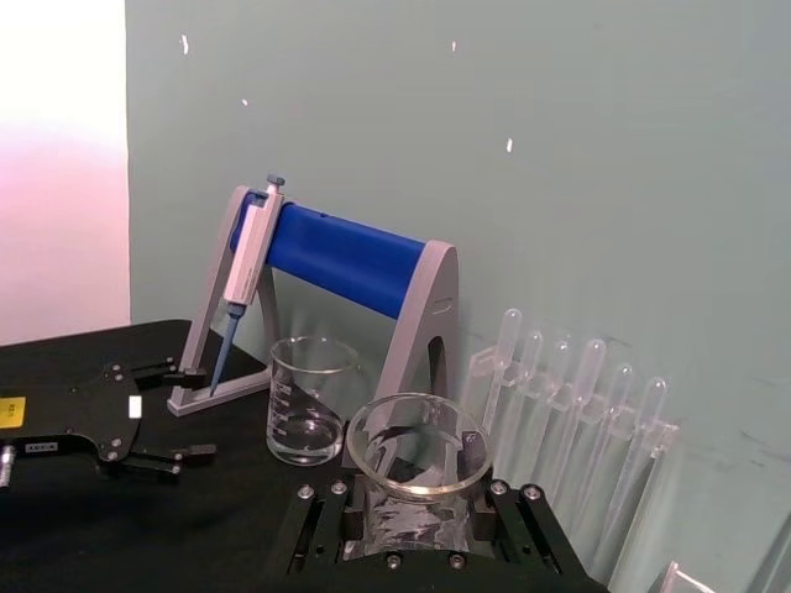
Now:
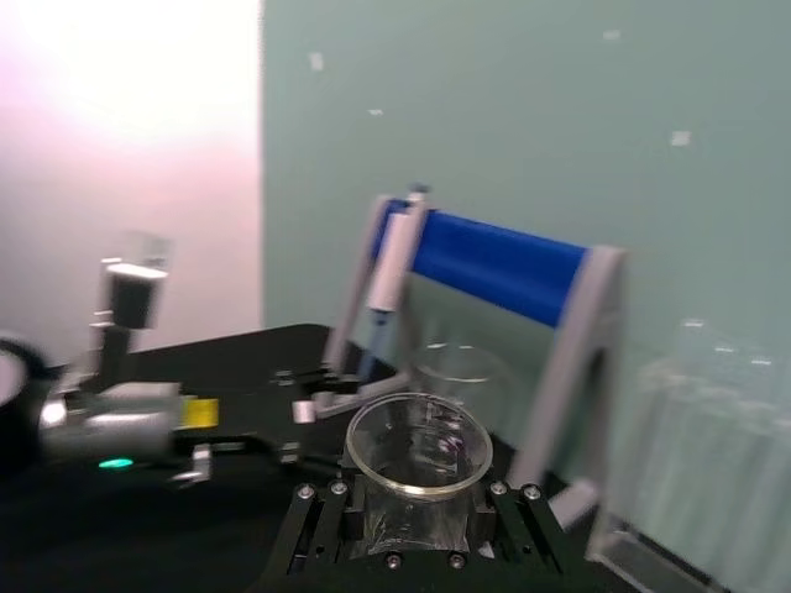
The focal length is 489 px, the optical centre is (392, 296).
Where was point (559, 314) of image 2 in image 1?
[401, 305]
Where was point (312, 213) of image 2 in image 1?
[180, 204]
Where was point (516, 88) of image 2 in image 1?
[373, 89]
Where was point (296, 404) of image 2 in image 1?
[131, 400]
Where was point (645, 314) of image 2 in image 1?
[483, 306]
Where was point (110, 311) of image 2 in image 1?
out of view
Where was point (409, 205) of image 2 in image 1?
[265, 197]
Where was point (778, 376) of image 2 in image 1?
[575, 357]
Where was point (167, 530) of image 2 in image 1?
out of view
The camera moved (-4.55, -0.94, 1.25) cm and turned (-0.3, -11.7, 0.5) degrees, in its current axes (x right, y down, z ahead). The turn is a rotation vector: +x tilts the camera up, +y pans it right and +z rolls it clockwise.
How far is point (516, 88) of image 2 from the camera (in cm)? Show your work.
In image 1: (373, 89)
Lens distortion: small
Corrected for the turn = (373, 89) rotated by (0.3, 11.7, -0.5) degrees = (472, 83)
Disparity in x = 472 - 516 = -44 px
Pixels from centre = 472 - 392 = 80 px
Depth = (focal length × move right - pixels from centre × move ahead) / disparity = (489 × (-4.55) - 80 × 1.25) / (-44) = (-2224.95 - 100) / (-44) = -2324.95 / (-44) = 52.8 cm
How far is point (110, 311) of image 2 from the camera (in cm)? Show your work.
In image 1: out of view, so can't triangulate
Depth by eye ≈ 25.8 cm
